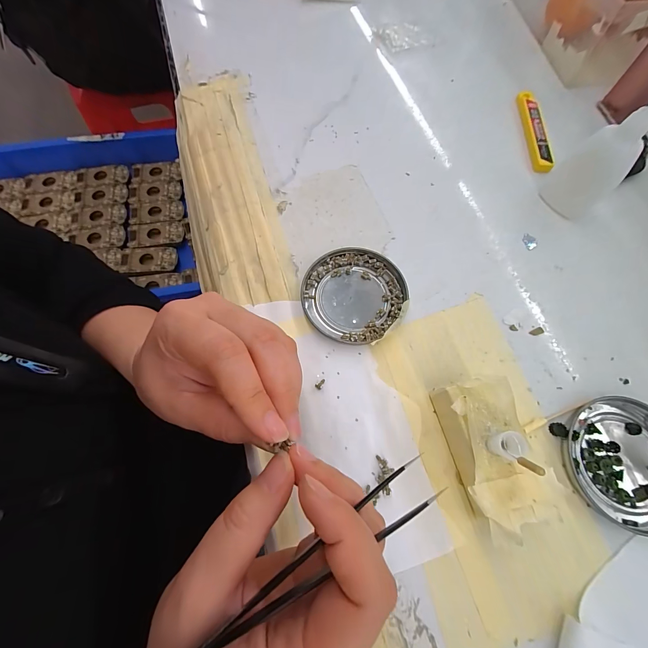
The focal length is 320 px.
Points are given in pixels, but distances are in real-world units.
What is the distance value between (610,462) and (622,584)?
66 mm

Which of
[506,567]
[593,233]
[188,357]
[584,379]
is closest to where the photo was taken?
[188,357]

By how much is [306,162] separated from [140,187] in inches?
19.66

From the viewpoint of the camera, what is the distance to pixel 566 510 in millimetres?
198

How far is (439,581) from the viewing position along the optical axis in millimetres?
185

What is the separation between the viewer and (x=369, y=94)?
0.337m

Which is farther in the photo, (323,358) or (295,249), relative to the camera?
(295,249)

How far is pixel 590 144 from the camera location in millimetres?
242

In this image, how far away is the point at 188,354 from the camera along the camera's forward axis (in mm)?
140

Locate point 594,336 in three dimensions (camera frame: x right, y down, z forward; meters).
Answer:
(0.206, 0.010, 0.243)

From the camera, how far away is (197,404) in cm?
15.8

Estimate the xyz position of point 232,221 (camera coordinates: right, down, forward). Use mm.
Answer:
(-78, -87, 270)

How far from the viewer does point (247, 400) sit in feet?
0.435

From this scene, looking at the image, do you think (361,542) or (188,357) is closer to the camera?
(361,542)

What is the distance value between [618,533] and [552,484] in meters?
0.069

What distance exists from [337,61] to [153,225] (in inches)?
17.14

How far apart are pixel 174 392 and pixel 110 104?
1.217 m

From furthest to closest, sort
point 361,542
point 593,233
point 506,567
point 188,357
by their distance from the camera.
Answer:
point 593,233, point 506,567, point 188,357, point 361,542

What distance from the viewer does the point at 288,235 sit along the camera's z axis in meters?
0.271

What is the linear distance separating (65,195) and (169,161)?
0.210 meters

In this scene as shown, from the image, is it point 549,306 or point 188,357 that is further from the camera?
point 549,306

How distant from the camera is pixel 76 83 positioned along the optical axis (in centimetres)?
74.0

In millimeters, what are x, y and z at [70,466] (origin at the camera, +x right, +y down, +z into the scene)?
(-140, 78, 176)
